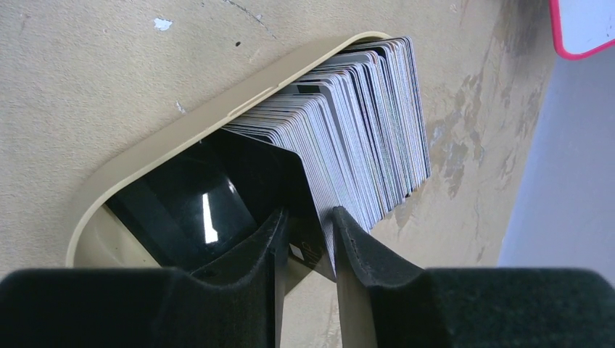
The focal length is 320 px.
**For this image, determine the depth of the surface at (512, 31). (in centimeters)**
31.7

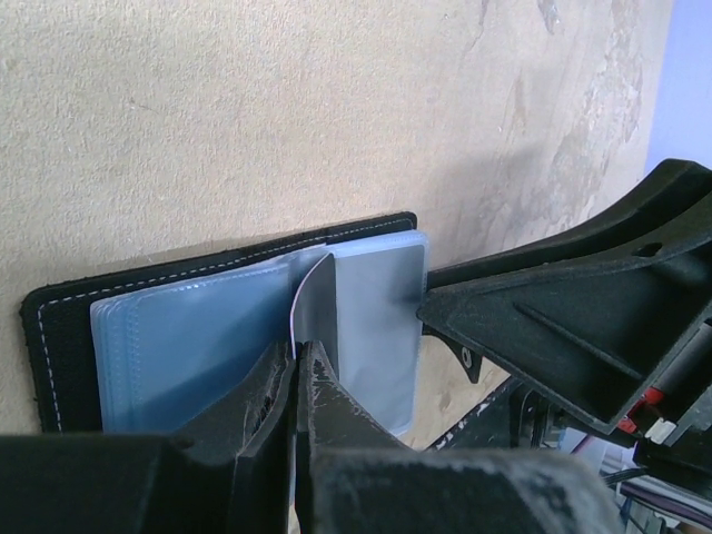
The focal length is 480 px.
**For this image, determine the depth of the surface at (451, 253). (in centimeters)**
25.5

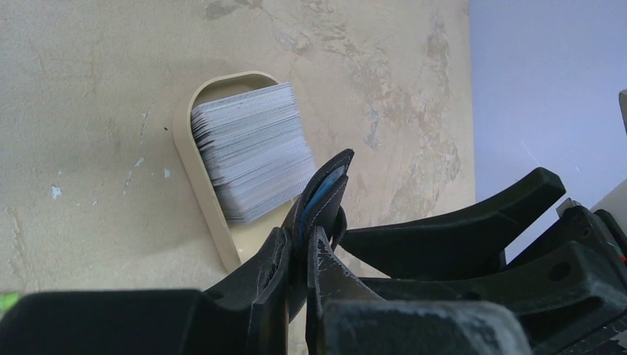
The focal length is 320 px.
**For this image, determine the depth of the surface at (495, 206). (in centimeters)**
16.2

